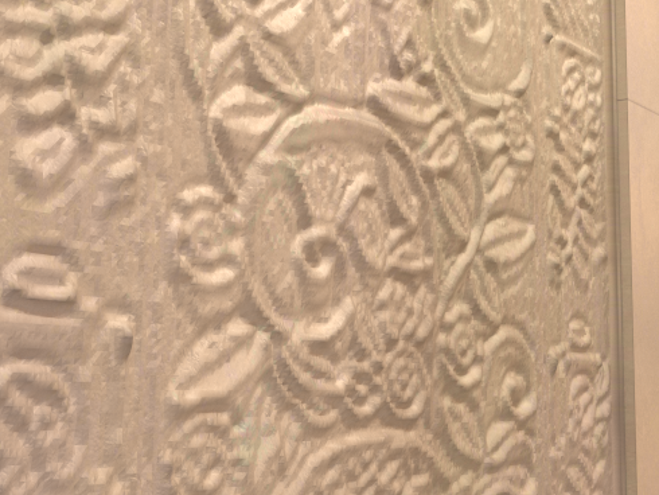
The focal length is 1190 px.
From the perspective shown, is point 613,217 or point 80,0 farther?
point 613,217

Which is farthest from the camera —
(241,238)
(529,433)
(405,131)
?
(529,433)

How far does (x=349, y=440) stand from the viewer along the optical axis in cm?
109

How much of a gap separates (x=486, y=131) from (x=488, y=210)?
90 millimetres

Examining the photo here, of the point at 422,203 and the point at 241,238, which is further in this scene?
the point at 422,203

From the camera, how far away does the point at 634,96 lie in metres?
1.62

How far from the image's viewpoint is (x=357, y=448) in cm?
110

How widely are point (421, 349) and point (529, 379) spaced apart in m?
0.23

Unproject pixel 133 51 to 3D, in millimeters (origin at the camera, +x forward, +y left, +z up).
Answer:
(902, 148, 148)

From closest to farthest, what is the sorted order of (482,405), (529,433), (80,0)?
(80,0), (482,405), (529,433)

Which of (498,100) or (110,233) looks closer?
(110,233)

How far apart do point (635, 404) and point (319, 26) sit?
74cm

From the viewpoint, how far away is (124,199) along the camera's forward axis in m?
0.88

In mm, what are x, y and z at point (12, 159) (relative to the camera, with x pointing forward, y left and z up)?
(805, 212, 59)

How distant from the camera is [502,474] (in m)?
1.32

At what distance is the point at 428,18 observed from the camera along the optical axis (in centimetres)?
125

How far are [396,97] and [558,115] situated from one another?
0.37m

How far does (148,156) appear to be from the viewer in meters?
0.91

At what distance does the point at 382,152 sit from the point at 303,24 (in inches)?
6.4

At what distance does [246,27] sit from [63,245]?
0.92 ft

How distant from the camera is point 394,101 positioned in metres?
1.19

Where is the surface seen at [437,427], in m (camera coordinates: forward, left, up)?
(1.22, -0.11, -0.18)

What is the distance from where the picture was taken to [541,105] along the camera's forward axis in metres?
1.45
